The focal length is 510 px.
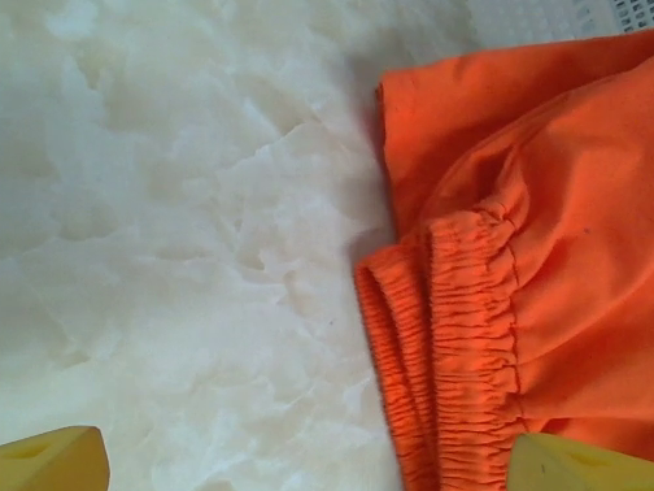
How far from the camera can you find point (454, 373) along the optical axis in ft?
0.793

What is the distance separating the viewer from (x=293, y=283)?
24.2 cm

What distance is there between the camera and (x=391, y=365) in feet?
0.844

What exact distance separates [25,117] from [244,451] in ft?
0.497

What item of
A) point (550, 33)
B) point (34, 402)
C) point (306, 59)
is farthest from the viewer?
point (550, 33)

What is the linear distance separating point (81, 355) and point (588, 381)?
0.223 m

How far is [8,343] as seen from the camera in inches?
6.19

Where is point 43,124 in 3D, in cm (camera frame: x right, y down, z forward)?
(-10.4, -4.5, 18.4)

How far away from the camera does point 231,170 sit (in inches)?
9.29

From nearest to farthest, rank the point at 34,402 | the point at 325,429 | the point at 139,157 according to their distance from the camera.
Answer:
the point at 34,402 < the point at 139,157 < the point at 325,429

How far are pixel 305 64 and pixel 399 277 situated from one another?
132 millimetres

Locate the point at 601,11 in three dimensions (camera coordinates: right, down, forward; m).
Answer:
(0.325, -0.278, 0.628)

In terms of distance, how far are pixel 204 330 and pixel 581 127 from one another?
0.655 feet

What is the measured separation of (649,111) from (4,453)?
284mm

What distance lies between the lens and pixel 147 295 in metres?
0.192

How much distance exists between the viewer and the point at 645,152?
0.821 ft

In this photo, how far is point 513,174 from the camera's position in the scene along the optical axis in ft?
0.842

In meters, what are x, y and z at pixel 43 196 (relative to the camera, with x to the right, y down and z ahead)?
(-0.101, -0.017, 0.177)

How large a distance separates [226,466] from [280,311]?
0.232 ft

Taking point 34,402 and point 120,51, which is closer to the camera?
point 34,402

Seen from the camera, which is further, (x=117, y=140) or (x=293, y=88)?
(x=293, y=88)

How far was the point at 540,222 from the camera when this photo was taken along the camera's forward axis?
0.819ft

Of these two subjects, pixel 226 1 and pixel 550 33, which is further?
pixel 550 33
